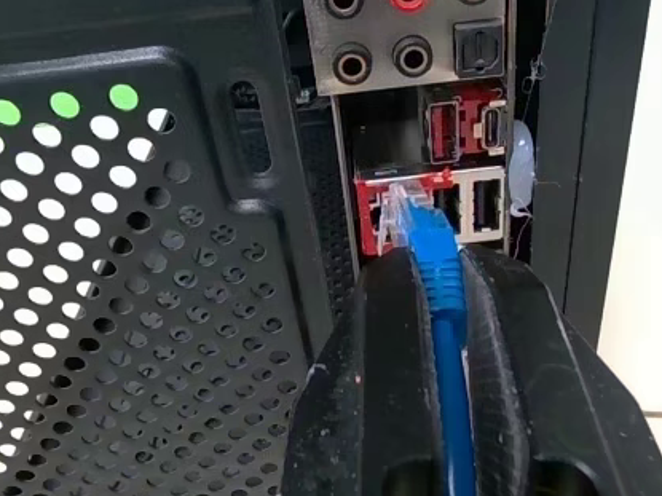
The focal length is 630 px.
What's the depth of the spot at <99, 51> in this frame, in centimetres?
About 11 centimeters

Which one is more in the foreground, the spot at <399, 62> or the spot at <112, 281>?
The spot at <399, 62>

Which is nearer in depth, the spot at <608, 11> or the spot at <214, 225>?
The spot at <608, 11>

Of the two, the spot at <260, 7> and the spot at <214, 297>, which one is farther back?
The spot at <214, 297>

